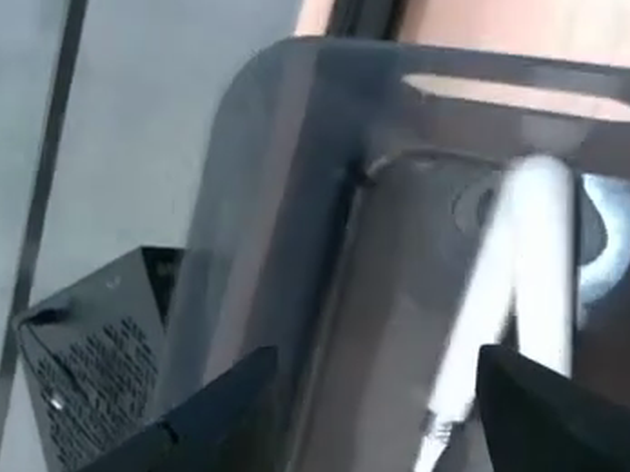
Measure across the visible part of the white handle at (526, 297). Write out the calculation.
True size ≈ 3.2 cm
Endpoints: (468, 279), (570, 312)
Size in the image = √((570 − 468)² + (312 − 279)²) = 107 px
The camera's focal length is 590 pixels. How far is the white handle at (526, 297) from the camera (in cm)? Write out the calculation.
Distance from the camera = focal length × true size ÷ size in the image = 590 × 3.2 ÷ 107 = 17.6 cm
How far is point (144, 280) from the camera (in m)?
0.611
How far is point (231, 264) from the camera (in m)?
0.166
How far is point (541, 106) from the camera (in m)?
0.146
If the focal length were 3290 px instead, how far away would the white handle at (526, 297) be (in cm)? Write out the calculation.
Distance from the camera = focal length × true size ÷ size in the image = 3290 × 3.2 ÷ 107 = 98.4 cm
